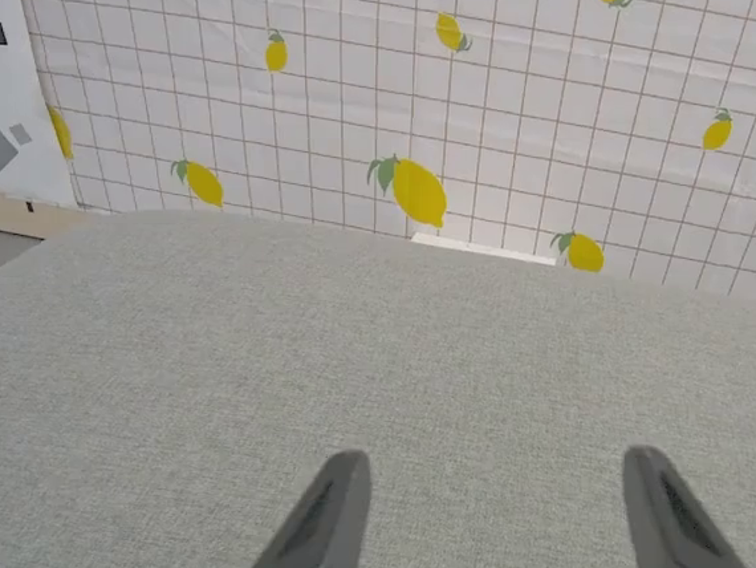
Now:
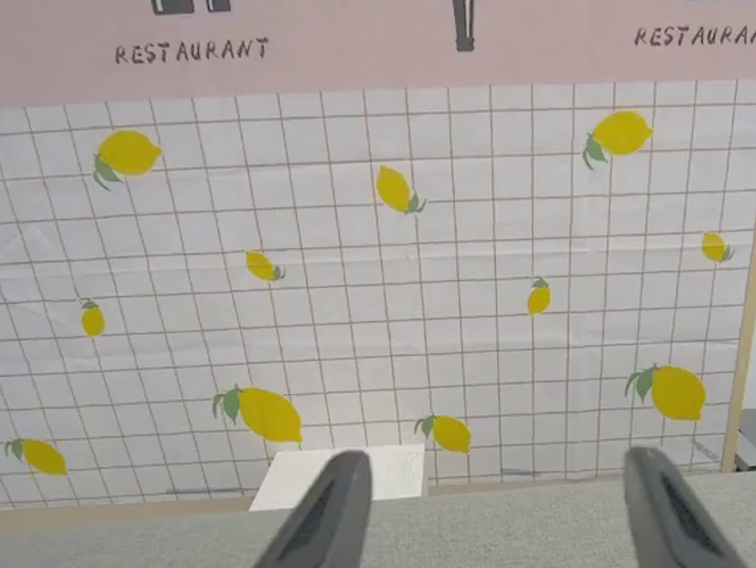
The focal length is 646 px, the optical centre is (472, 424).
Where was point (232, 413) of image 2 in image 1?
[384, 183]
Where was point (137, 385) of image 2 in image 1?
[302, 132]
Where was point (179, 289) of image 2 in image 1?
[365, 40]
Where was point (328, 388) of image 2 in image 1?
[480, 178]
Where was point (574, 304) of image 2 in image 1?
[752, 148]
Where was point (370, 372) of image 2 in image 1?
[525, 172]
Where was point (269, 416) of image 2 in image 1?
[418, 194]
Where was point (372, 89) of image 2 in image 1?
out of view
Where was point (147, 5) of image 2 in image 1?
out of view
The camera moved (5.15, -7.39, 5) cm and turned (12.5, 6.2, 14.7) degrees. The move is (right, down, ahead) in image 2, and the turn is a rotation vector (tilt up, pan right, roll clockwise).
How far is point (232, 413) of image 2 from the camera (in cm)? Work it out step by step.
Same point in image 1: (384, 183)
Lens distortion: small
Without the rotation = (384, 183) rotated by (-12.5, -6.2, -14.7) degrees = (279, 366)
Shift in x = 279 - 232 = 47 px
Pixels from centre = 279 - 472 = -193 px
Depth = (focal length * move right - pixels from centre * move ahead) / shift = (646 * 5.15 - (-193) * 5) / 47 = (3326.9 - (-965)) / 47 = 4291.9 / 47 = 91.3 cm
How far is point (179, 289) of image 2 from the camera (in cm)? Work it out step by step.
Same point in image 1: (365, 40)
Lens distortion: small
Without the rotation = (365, 40) rotated by (-12.5, -6.2, -14.7) degrees = (234, 246)
Shift in x = 234 - 179 = 55 px
Pixels from centre = 234 - 472 = -238 px
Depth = (focal length * move right - pixels from centre * move ahead) / shift = (646 * 5.15 - (-238) * 5) / 55 = (3326.9 - (-1190)) / 55 = 4516.9 / 55 = 82.1 cm
